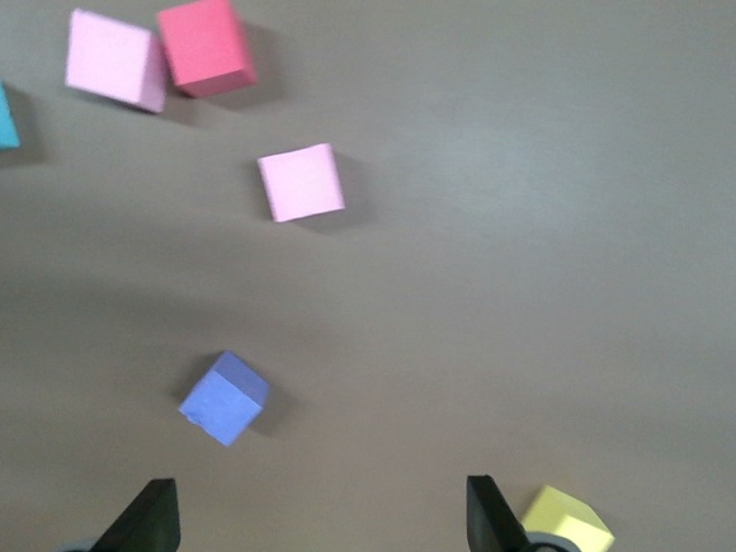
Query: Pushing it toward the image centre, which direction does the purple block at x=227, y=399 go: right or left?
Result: right
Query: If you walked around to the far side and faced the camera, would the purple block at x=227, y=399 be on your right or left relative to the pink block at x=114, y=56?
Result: left
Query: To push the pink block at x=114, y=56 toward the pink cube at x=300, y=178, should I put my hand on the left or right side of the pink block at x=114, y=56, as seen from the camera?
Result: left
